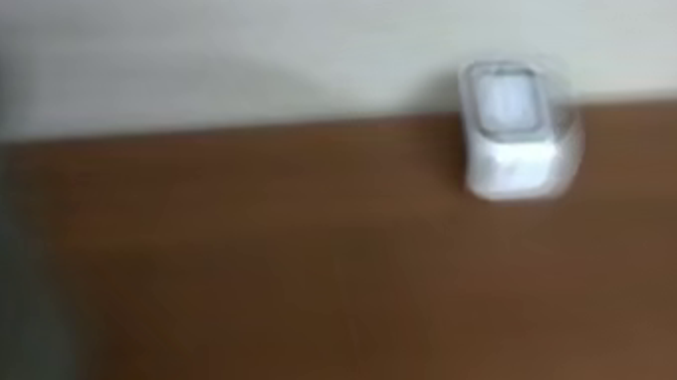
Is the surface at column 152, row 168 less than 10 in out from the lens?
No.
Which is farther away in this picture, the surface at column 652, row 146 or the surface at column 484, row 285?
The surface at column 652, row 146.
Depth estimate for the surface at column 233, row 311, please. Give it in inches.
Around 23 in.
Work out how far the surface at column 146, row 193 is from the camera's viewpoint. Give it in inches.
Around 27 in.
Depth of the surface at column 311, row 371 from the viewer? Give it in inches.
Around 22 in.
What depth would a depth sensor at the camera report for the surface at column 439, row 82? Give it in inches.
Around 28 in.
